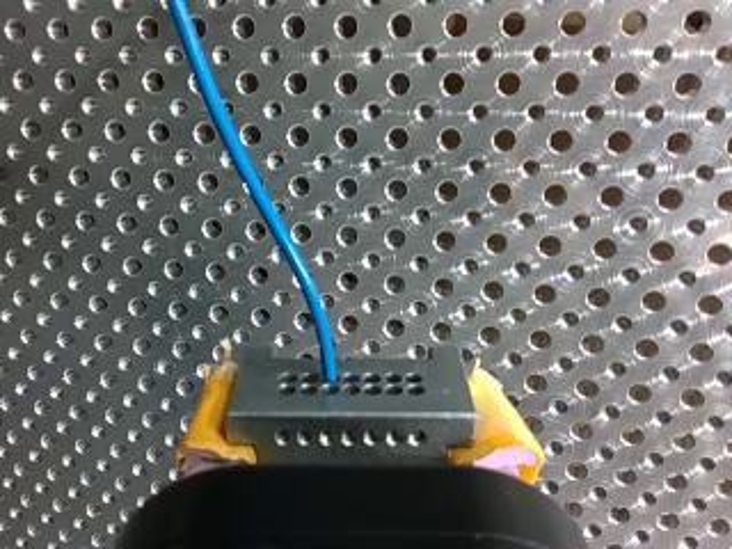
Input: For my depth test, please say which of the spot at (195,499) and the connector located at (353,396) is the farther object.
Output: connector located at (353,396)
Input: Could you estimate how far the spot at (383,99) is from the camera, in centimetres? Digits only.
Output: 26.5
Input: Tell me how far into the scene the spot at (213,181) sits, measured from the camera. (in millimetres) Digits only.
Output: 294
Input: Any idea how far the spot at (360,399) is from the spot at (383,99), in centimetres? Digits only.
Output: 17.3
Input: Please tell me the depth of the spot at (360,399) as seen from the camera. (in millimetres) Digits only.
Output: 116
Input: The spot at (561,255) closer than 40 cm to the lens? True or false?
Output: True
